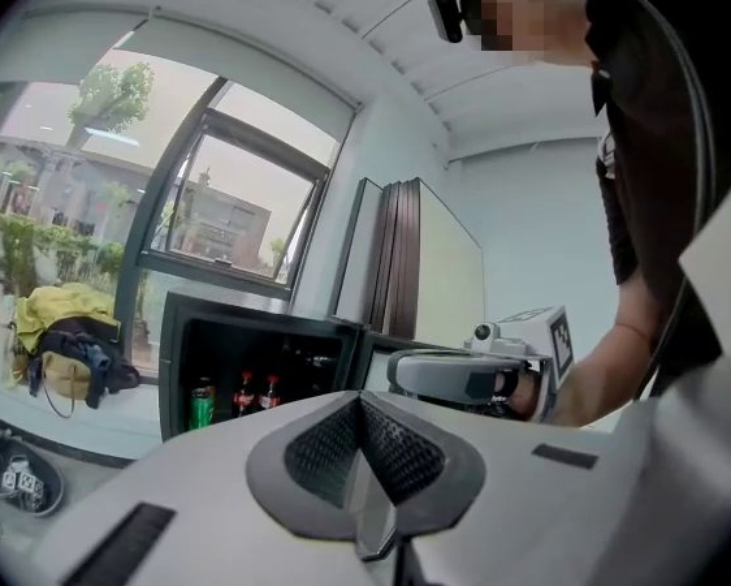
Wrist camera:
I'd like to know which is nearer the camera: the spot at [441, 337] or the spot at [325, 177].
The spot at [441, 337]

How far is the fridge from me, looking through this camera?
About 0.550 m

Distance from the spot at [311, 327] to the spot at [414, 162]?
About 1.593 m

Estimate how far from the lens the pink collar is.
Not visible

